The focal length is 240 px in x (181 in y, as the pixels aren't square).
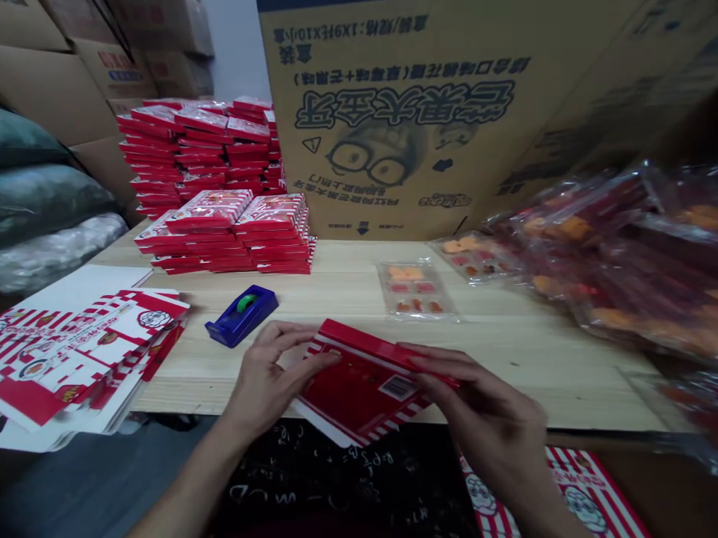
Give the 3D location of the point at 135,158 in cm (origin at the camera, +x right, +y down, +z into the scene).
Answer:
(-65.3, -43.7, 56.9)

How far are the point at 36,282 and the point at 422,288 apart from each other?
1246 millimetres

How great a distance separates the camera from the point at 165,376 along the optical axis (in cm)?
34.5

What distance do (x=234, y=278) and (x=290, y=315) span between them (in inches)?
8.93

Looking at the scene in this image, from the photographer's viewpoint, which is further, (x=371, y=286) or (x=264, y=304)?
(x=371, y=286)

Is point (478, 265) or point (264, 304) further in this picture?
point (478, 265)

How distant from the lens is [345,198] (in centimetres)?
61.9

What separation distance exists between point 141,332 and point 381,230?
66.2 cm

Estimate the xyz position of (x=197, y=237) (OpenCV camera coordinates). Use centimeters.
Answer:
(-34.9, -9.2, 44.8)

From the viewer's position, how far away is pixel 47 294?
1.389ft

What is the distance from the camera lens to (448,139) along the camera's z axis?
51.3 centimetres

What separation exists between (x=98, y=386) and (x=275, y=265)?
1.360ft

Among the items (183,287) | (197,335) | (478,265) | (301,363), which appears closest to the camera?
(301,363)

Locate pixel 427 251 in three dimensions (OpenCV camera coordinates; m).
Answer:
(0.182, -0.063, 0.729)

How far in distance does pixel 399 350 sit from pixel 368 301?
31.6cm

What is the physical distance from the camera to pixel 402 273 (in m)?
0.624

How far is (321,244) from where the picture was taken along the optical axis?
726mm

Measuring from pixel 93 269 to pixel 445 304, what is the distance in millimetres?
947

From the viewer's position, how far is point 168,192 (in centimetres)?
65.0

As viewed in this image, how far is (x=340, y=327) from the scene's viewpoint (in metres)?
0.234

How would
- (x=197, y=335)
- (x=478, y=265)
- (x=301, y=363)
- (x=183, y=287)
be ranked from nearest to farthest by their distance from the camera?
(x=301, y=363) < (x=197, y=335) < (x=183, y=287) < (x=478, y=265)

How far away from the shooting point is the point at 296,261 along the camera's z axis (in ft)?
1.805
